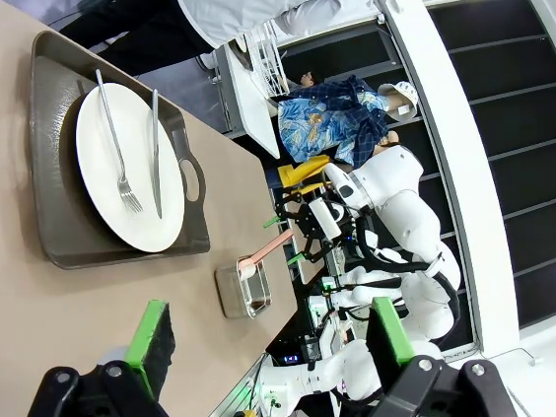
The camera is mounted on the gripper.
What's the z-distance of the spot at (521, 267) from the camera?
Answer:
around 3737 mm
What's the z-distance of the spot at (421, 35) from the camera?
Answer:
around 4071 mm
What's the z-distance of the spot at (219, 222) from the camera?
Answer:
around 799 mm
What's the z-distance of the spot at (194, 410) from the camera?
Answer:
around 484 mm
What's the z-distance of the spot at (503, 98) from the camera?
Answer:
around 3778 mm
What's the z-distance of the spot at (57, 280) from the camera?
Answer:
around 321 mm
